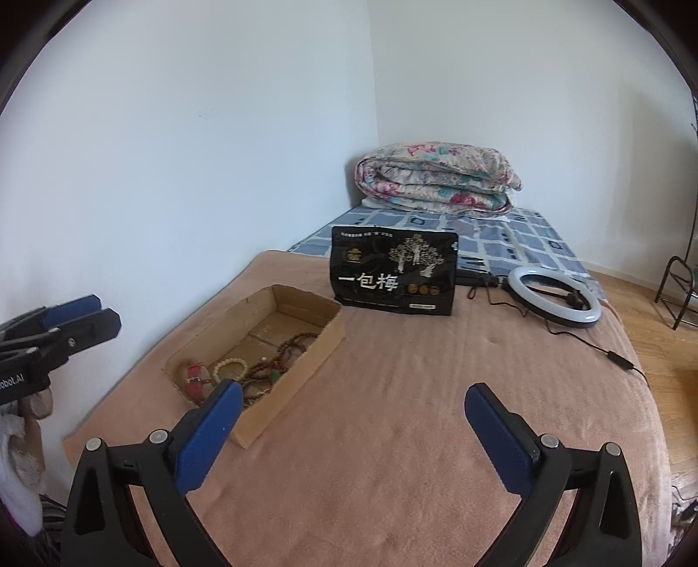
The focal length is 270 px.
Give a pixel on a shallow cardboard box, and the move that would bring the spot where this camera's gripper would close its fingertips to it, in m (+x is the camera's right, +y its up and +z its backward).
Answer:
(306, 362), offset (-0.060, -0.042, -0.217)

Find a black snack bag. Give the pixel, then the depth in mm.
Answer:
[395,276], 485 mm

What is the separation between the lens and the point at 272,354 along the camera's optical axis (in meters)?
0.41

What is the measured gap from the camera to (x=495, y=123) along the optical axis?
1111 mm

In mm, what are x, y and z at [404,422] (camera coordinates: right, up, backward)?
(66, -148, -305)

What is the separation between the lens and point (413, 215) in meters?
1.10

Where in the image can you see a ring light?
[554,297]

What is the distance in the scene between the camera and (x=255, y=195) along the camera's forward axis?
66.6cm

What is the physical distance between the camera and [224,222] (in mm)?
587

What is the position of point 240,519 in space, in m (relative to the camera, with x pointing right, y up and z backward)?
(-0.120, -0.234, -0.201)

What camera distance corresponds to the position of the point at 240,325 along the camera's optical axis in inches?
17.41

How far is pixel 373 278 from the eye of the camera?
49.6 cm

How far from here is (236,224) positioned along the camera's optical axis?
0.63 metres

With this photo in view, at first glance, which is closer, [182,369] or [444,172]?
[182,369]

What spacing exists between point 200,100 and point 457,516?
2.718 ft

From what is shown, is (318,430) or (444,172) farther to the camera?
(444,172)

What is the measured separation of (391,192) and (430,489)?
3.718 feet

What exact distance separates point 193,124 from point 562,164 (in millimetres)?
1760

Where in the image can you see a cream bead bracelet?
(231,367)

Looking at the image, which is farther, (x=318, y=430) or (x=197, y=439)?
(x=318, y=430)

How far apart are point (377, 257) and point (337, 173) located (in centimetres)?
76.2
